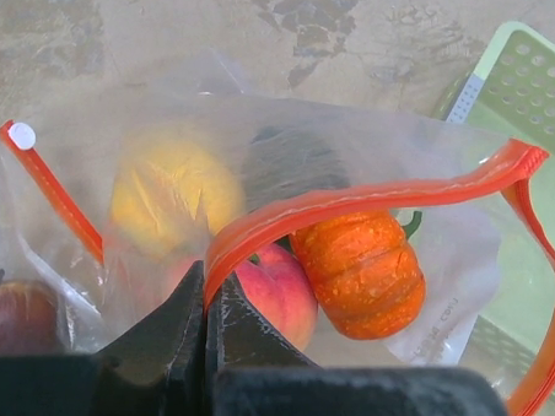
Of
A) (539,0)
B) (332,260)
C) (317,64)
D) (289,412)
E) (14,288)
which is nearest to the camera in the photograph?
(289,412)

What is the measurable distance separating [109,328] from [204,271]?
0.184 m

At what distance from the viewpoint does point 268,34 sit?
39.4 centimetres

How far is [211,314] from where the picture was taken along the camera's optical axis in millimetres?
100

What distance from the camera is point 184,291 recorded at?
11.3 centimetres

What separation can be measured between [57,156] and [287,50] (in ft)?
0.665

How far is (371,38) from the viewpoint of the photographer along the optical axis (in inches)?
16.60

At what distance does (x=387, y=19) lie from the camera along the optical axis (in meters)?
0.431

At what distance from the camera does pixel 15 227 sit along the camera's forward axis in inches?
12.03

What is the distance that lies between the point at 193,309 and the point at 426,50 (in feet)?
1.318

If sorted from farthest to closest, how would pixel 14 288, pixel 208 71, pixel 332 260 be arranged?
pixel 208 71, pixel 14 288, pixel 332 260

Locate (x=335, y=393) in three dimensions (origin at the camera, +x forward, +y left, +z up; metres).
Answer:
(0.033, -0.004, -0.012)

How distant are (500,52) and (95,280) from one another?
322mm

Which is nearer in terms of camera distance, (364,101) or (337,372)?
(337,372)

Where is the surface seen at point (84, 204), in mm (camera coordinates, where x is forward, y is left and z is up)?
(325, 136, 3)

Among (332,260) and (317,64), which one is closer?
(332,260)

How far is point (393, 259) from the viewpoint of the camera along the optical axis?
0.225m

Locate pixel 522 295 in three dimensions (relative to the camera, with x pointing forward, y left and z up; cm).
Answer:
(40.4, -19.7, -7.0)

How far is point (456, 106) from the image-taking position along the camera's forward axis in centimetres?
33.1

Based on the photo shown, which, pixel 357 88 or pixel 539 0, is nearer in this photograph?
pixel 357 88

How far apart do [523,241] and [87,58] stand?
0.382 m

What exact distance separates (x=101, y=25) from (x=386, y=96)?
0.790 ft

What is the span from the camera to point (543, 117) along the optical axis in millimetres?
418
